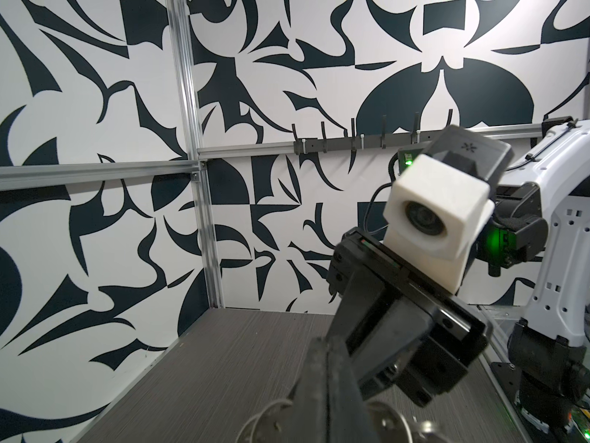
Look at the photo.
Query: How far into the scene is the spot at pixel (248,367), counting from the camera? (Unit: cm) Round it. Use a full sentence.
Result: The spot at pixel (248,367) lies at roughly 56 centimeters from the camera.
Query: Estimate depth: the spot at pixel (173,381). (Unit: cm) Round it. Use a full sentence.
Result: From the lens, the spot at pixel (173,381) is about 56 centimeters away.
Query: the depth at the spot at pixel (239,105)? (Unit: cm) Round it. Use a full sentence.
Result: Measured from the camera, the spot at pixel (239,105) is 71 centimeters away.
